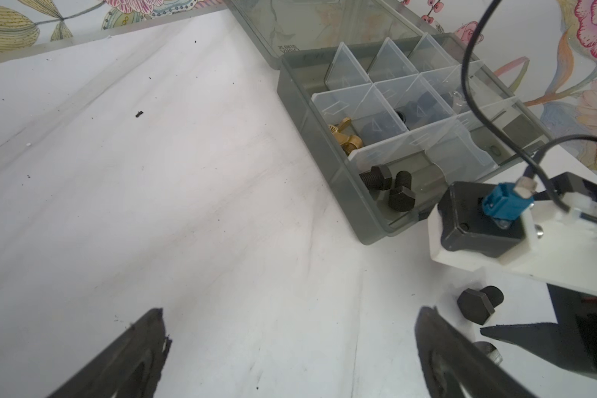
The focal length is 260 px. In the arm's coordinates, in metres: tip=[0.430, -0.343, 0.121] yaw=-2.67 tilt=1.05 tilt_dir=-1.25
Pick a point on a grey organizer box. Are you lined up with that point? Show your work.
Grey organizer box: pixel (324, 162)
Spot straight below the gripper: (255, 336)
Offset right in the picture ≈ 0.055 m
Offset up in the picture ≈ 0.136 m
Picture right, in the arm's axes = (cos(yaw), sin(yaw)) = (cos(-2.67), sin(-2.67)) = (-0.891, -0.454)
Picture up, in the arm's axes = (-sin(yaw), cos(yaw)) = (0.454, -0.891)
Move = offset right * picture right + offset up * picture up = 0.055 * (-0.891, -0.454) + 0.136 * (0.454, -0.891) = (0.013, -0.146) m
Target = tip + move = (0.430, -0.343) + (0.013, -0.146) = (0.443, -0.489) m
Length of the move = sqrt(0.013^2 + (-0.146)^2) = 0.147 m
Lined up (within 0.02 m)? 0.147 >= 0.02, so no
